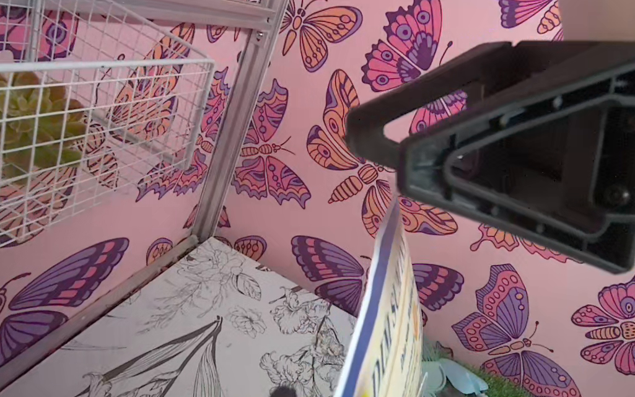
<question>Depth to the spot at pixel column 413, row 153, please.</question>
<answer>11.4 centimetres.</answer>
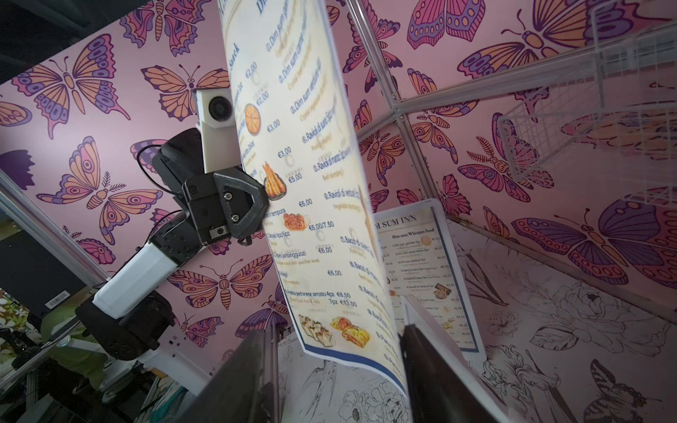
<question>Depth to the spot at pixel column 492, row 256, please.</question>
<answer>62.5 centimetres.</answer>
